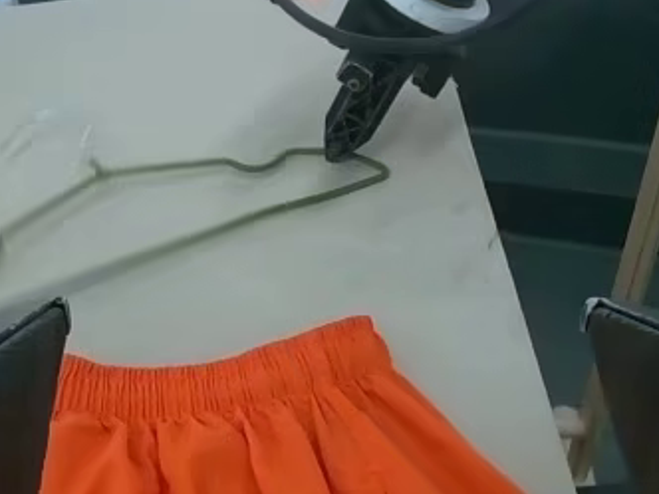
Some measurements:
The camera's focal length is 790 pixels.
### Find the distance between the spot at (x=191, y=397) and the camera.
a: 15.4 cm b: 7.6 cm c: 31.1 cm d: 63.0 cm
c

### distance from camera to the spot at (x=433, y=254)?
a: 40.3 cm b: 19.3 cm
a

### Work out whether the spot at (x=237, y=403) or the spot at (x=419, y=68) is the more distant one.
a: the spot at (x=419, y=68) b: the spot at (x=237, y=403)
a

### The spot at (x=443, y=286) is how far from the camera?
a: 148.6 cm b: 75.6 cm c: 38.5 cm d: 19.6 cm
c

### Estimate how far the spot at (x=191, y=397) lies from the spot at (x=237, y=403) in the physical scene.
2.0 cm

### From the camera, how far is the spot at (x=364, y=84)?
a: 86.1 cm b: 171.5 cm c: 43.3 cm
c

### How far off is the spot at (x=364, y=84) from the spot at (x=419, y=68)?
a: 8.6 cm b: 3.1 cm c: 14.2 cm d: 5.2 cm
b

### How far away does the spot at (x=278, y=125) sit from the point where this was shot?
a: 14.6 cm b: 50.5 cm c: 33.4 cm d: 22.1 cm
b

